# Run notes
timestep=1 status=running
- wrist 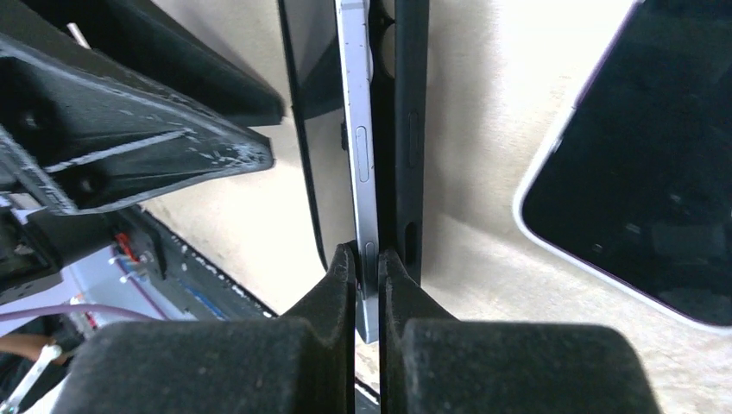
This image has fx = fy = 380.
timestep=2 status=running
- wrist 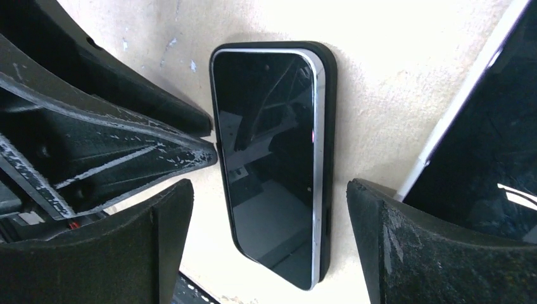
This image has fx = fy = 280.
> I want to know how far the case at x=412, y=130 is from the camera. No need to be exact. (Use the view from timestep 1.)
11 centimeters
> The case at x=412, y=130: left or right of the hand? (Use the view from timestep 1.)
right
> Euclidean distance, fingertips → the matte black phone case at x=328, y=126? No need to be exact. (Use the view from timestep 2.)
4 centimeters
